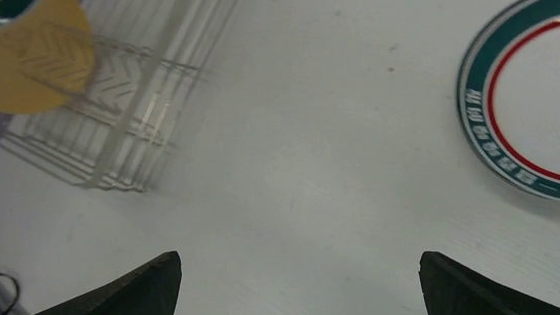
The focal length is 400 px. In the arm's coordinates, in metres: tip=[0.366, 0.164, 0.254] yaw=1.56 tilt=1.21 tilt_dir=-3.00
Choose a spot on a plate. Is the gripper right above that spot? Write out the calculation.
Plate: pixel (542, 91)
Where the gripper would land: (405, 308)
Gap right in the image ≈ 0.143 m
Gap up in the image ≈ 0.181 m
Image right, in the arm's axes = (cos(yaw), sin(yaw)) = (cos(1.56), sin(1.56)) = (0.011, 1.000)
Image up, in the arm's axes = (-sin(yaw), cos(yaw)) = (-1.000, 0.011)
Move = gap right · image right + gap up · image up = 0.143 · (0.011, 1.000) + 0.181 · (-1.000, 0.011) = (-0.179, 0.145) m
Goal = tip + move = (0.366, 0.164) + (-0.179, 0.145) = (0.187, 0.309) m
Distance to move = √((-0.179)² + 0.145²) = 0.230 m
Lined up (within 0.02 m)? 0.230 ≥ 0.02, so no
